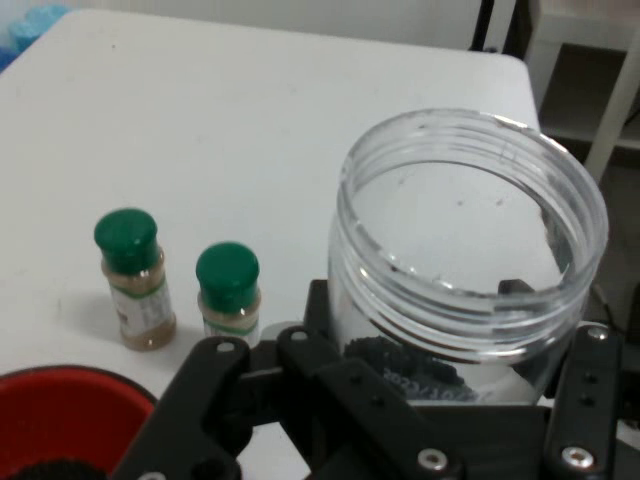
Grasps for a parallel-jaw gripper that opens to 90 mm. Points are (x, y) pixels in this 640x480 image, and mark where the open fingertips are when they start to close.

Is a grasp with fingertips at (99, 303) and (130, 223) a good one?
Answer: Yes

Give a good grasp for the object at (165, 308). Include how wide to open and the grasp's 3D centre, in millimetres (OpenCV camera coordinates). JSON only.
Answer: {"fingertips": [[82, 273], [180, 250]], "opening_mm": 60, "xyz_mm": [-120, 15, 387]}

